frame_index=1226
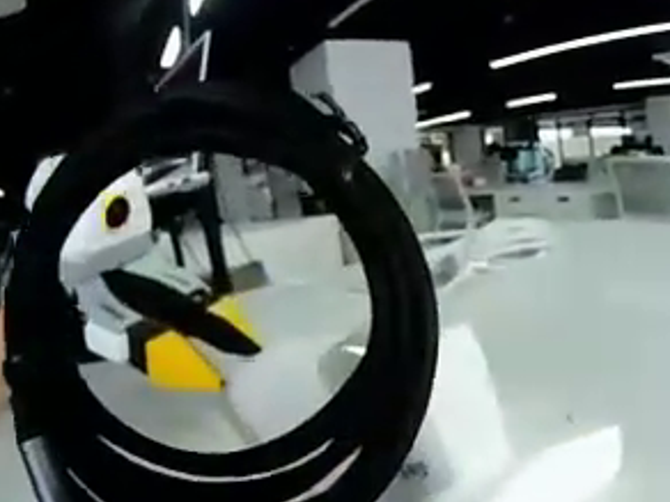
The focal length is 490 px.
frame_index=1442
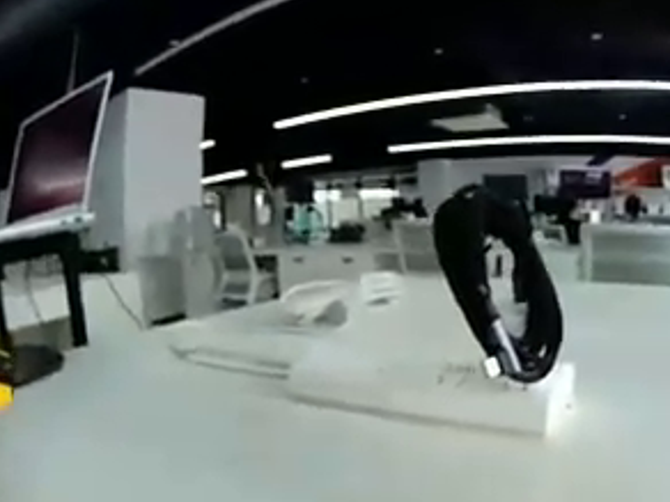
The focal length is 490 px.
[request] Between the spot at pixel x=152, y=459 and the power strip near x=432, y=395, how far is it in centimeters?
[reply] 18.8
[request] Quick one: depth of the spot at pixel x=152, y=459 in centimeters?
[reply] 26.5
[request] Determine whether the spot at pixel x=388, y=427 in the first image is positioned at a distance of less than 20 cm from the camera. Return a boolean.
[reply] True
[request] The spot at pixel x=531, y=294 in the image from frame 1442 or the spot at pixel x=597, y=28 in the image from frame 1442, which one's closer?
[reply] spot at pixel x=531, y=294 in the image from frame 1442
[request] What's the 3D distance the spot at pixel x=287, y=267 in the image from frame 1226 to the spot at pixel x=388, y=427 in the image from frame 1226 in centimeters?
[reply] 219.4
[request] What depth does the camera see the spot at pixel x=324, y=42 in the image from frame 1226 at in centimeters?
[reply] 484.4
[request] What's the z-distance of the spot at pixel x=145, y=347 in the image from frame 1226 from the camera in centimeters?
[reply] 26.9
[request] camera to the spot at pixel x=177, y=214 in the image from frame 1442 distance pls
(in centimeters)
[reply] 450.1
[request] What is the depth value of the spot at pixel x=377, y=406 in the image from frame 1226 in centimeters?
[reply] 9.5
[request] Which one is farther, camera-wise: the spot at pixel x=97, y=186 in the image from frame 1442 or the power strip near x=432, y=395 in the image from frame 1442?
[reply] spot at pixel x=97, y=186 in the image from frame 1442
